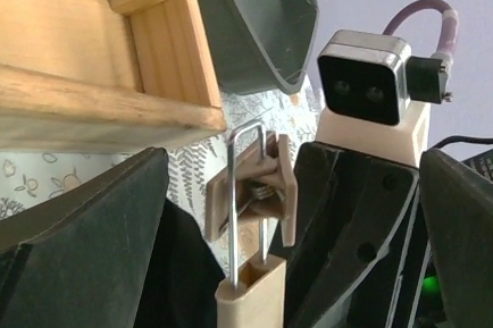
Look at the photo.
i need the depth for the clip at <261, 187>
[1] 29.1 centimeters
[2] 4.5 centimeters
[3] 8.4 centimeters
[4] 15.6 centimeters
[4] 15.6 centimeters

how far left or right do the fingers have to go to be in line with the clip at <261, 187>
1.0 centimeters left

